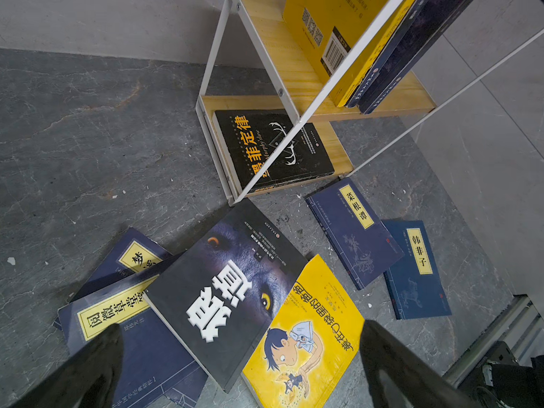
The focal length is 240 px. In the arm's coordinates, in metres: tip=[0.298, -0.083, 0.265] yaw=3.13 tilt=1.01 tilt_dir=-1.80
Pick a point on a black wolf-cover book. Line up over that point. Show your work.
Black wolf-cover book: at (226, 291)
Spot straight below the gripper: (178, 343)
Offset right in the picture ~ 0.056 m
Offset up in the picture ~ 0.057 m
Picture right, in the arm's axes = (cos(yaw), sin(yaw)) = (cos(3.13), sin(3.13)) = (-1.000, 0.012)
Picture up, in the arm's axes = (-sin(yaw), cos(yaw)) = (-0.012, -1.000)
Move = offset right * picture right + offset up * picture up = 0.056 * (-1.000, 0.012) + 0.057 * (-0.012, -1.000) = (-0.057, -0.056) m
Target = tip + move = (0.298, -0.083) + (-0.057, -0.056) = (0.241, -0.139) m
Distance to move = sqrt((-0.057)**2 + (-0.056)**2) = 0.080 m
Lined up to begin with (within 0.02 m)? 0.080 >= 0.02, so no
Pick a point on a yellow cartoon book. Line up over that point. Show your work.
Yellow cartoon book: at (305, 347)
Spot straight below the gripper: (178, 343)
Offset right in the picture ~ 0.181 m
Offset up in the picture ~ -0.005 m
Picture right, in the arm's axes = (cos(yaw), sin(yaw)) = (cos(3.13), sin(3.13)) = (-1.000, 0.012)
Picture up, in the arm's axes = (-sin(yaw), cos(yaw)) = (-0.012, -1.000)
Move = offset right * picture right + offset up * picture up = 0.181 * (-1.000, 0.012) + (-0.005) * (-0.012, -1.000) = (-0.181, 0.007) m
Target = tip + move = (0.298, -0.083) + (-0.181, 0.007) = (0.117, -0.076) m
Distance to move = sqrt((-0.181)**2 + 0.007**2) = 0.181 m
Lined up to begin with (within 0.02 m)? 0.181 >= 0.02, so no
